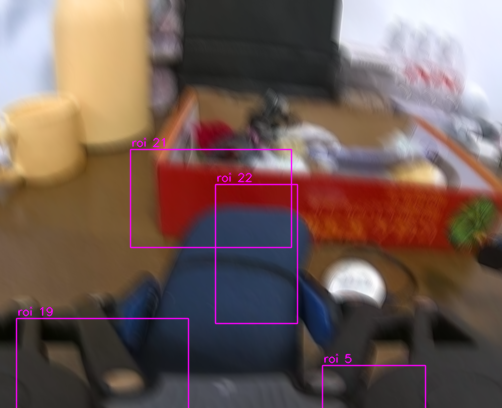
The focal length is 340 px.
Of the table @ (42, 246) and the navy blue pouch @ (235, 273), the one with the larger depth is the table.
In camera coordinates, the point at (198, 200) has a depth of 26.0 cm.
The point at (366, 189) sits 25.8 cm from the camera.
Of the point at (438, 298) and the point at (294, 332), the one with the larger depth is the point at (438, 298).
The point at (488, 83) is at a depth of 65.4 cm.
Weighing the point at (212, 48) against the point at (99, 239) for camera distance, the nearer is the point at (99, 239).
